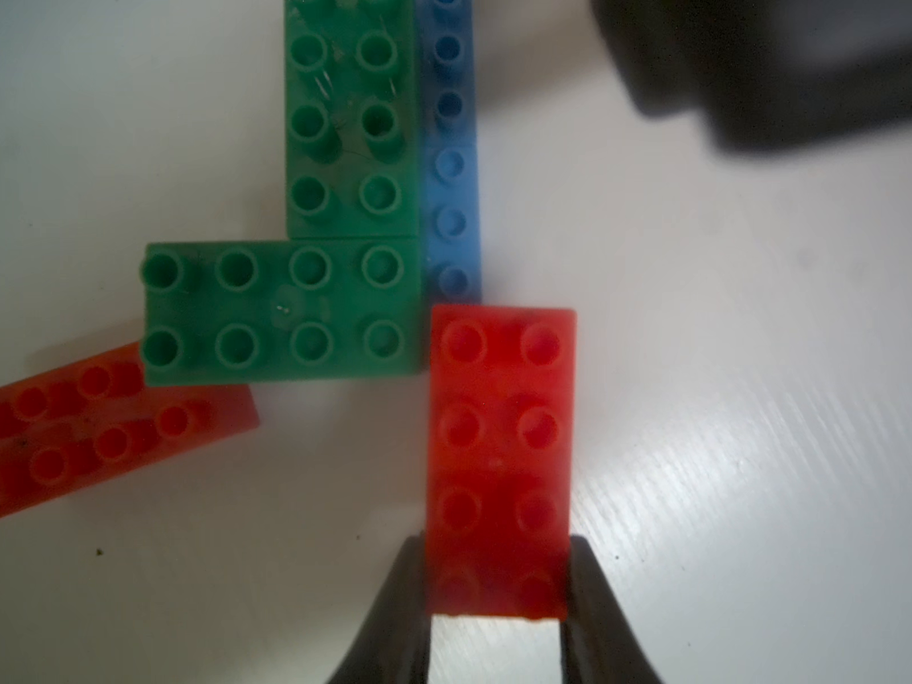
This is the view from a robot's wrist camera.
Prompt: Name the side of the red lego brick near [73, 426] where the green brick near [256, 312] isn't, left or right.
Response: left

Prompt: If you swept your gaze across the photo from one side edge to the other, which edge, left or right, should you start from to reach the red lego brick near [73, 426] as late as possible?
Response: right

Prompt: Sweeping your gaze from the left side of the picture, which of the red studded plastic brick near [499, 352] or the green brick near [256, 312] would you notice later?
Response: the red studded plastic brick

